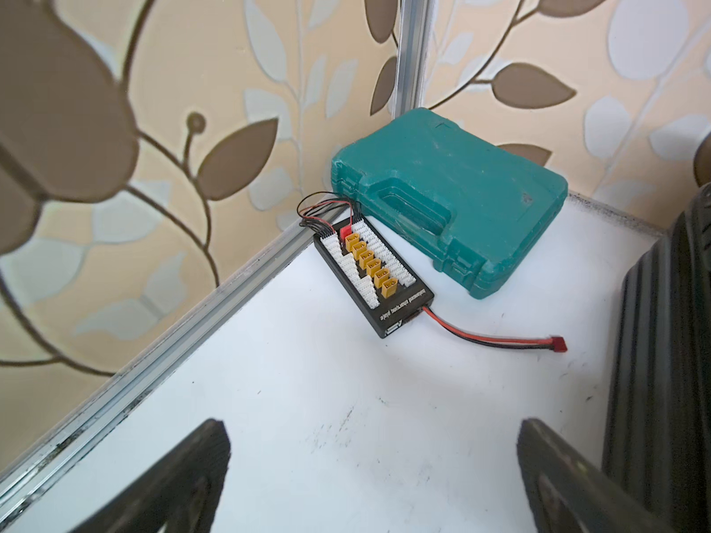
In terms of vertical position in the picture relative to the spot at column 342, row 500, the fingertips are further up.
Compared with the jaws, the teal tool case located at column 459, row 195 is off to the right.
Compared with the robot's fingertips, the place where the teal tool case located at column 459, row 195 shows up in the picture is higher.
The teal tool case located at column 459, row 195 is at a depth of 33 centimeters.
